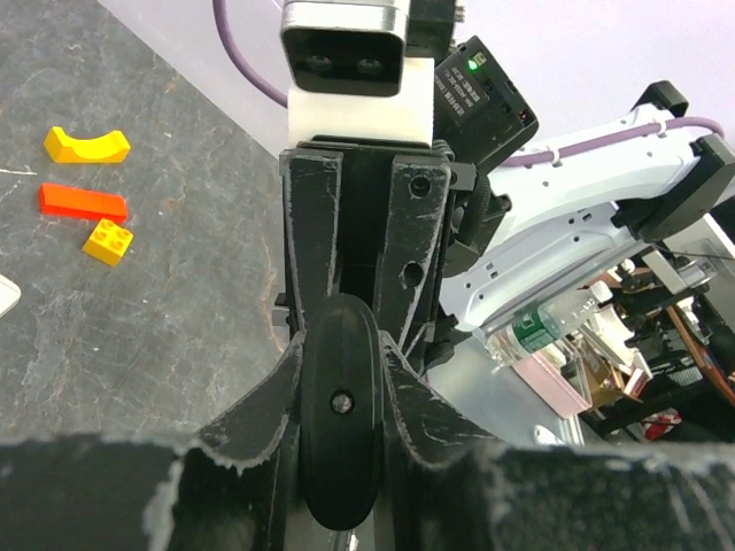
> pixel (6, 30) vs pixel (10, 328), which is further away
Reply in plain English.
Pixel (6, 30) lies farther out.
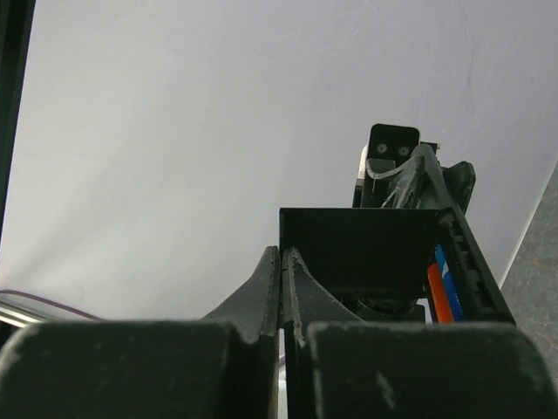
> pixel (358, 191) vs pixel (502, 272), which is further away
Reply in plain English.
Pixel (502, 272) lies farther out.
